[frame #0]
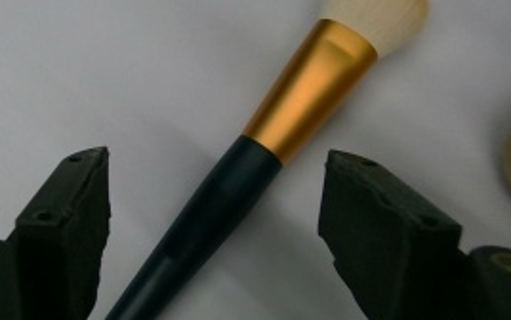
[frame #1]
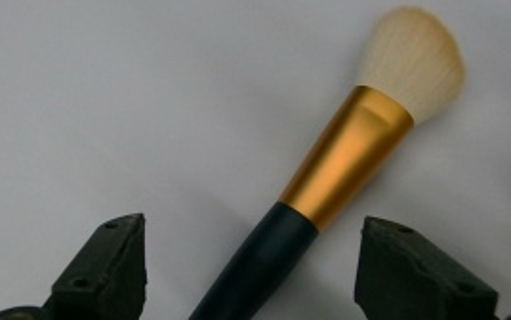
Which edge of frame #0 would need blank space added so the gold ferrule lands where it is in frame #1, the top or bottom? top
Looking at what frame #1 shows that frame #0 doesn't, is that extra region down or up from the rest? up
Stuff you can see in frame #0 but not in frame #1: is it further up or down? down
